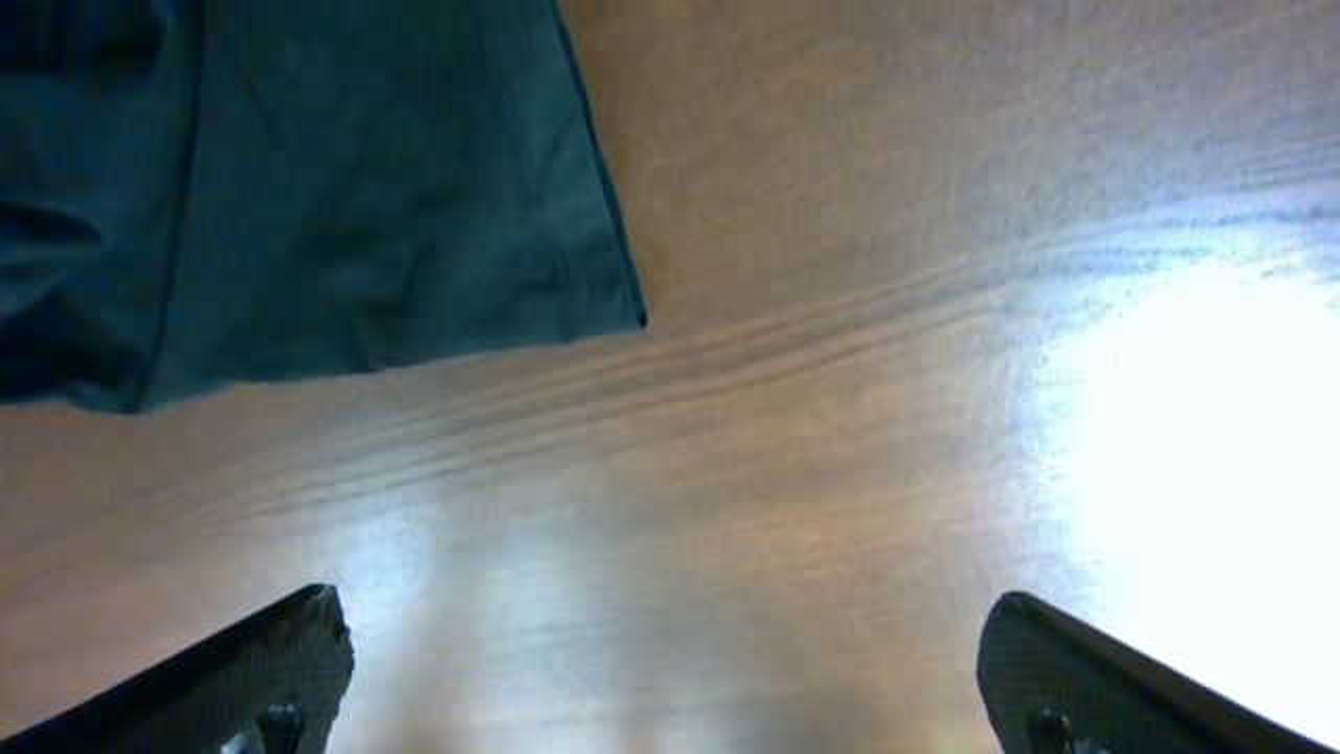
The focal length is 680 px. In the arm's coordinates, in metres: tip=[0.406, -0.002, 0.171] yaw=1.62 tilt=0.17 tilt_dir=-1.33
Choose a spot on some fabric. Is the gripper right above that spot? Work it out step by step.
Fabric: pixel (308, 191)
Where the gripper would land: (746, 257)
Error right in the picture ≈ -0.175 m
Error up in the picture ≈ 0.019 m
Picture right, in the arm's axes = (cos(yaw), sin(yaw)) = (cos(1.62), sin(1.62)) = (-0.049, 0.999)
Picture up, in the arm's axes = (-sin(yaw), cos(yaw)) = (-0.999, -0.049)
Move = error right · picture right + error up · picture up = -0.175 · (-0.049, 0.999) + 0.019 · (-0.999, -0.049) = (-0.010, -0.176) m
Target = tip + move = (0.406, -0.002) + (-0.010, -0.176) = (0.396, -0.178) m
Length of the move = √((-0.010)² + (-0.176)²) = 0.176 m
Lined up (within 0.02 m)? 0.176 ≥ 0.02, so no
